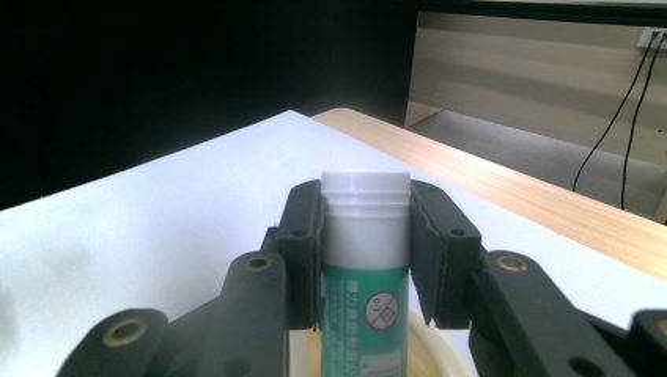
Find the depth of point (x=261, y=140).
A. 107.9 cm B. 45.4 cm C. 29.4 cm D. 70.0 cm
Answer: B.
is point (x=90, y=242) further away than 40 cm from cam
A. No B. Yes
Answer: A.
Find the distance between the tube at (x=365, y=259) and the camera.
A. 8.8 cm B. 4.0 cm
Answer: A.
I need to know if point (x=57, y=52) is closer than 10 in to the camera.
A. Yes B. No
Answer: B.
